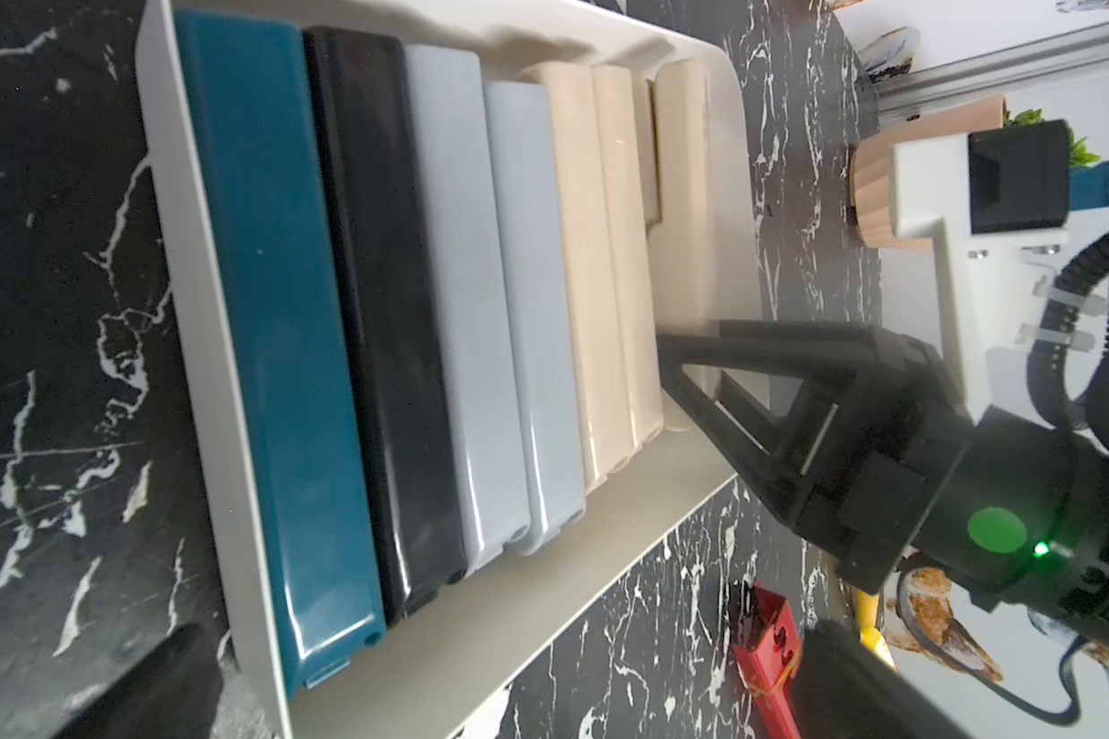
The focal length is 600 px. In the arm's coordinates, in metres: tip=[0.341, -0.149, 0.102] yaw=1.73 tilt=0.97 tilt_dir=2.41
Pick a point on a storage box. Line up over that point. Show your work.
Storage box: pixel (416, 722)
Spot straight below the gripper: (323, 574)
Gap right in the image: about 0.027 m
Gap up in the image: about -0.040 m
Image right, in the arm's axes = (cos(yaw), sin(yaw)) = (cos(1.73), sin(1.73)) = (-0.159, 0.987)
Image up, in the arm's axes = (-sin(yaw), cos(yaw)) = (-0.987, -0.159)
Move = gap right * image right + gap up * image up = 0.027 * (-0.159, 0.987) + (-0.040) * (-0.987, -0.159) = (0.035, 0.033) m
New position = tip + move = (0.341, -0.149) + (0.035, 0.033) = (0.376, -0.116) m
Distance to move = sqrt(0.035^2 + 0.033^2) = 0.048 m
Lined up before moving (within 0.02 m)? 0.048 >= 0.02, so no
